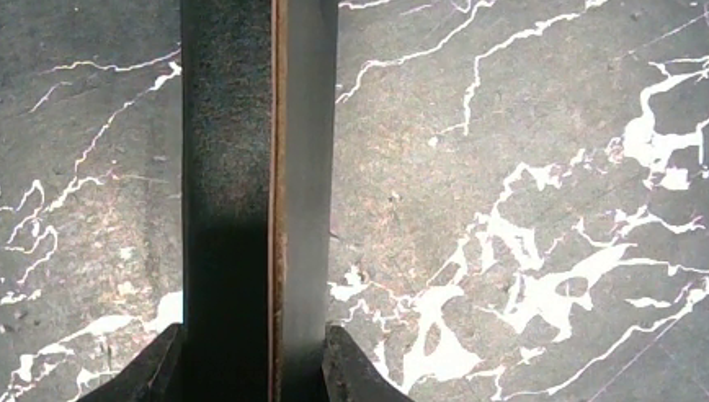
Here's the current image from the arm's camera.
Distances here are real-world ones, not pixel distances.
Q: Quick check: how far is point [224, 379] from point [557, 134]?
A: 128 mm
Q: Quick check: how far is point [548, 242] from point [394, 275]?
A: 44 mm
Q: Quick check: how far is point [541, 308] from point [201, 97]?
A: 130 mm
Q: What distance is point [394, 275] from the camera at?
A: 202 mm
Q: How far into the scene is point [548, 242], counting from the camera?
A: 206 mm
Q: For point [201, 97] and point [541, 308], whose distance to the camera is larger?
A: point [541, 308]
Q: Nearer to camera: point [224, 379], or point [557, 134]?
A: point [224, 379]
